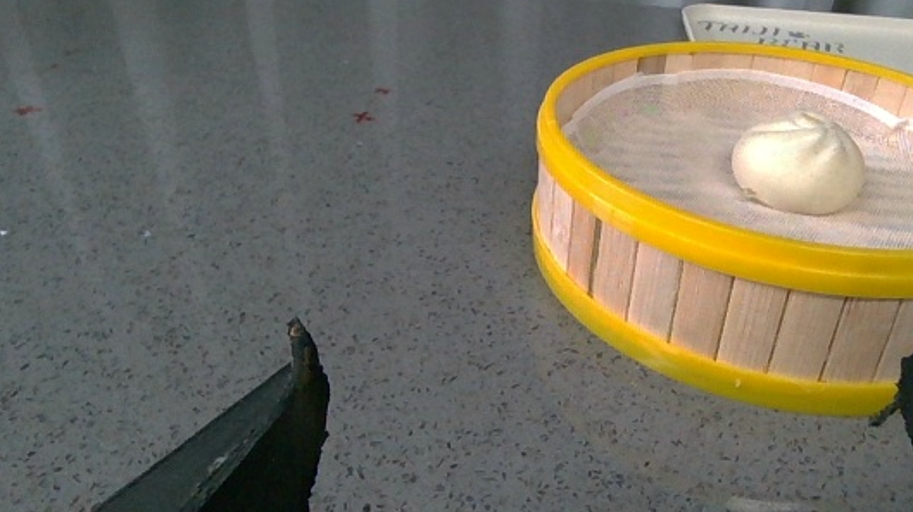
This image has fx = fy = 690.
**Question:** to avoid bumping into the cream-white bun seen at x=798, y=162, should the gripper go left or right?
**Answer:** Left

**Question:** Which direction in the image, down or up, should the cream-white bun seen at x=798, y=162 be moved toward the round yellow-rimmed wooden-slat steamer basket seen at x=760, y=318?
**Answer:** Down

**Question:** As the picture shows it, must the round yellow-rimmed wooden-slat steamer basket seen at x=760, y=318 be moved right or left so that it lines up with the unmoving gripper?
**Answer:** Left

